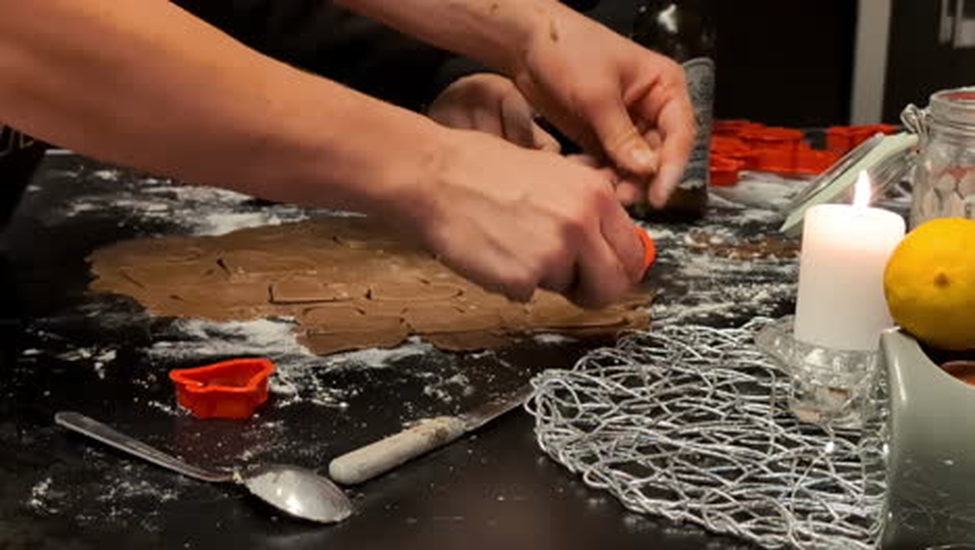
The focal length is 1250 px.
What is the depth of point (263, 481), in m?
0.692
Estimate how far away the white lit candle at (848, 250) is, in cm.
76.0
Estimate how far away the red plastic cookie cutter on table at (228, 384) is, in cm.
82.6
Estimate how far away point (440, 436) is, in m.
0.756
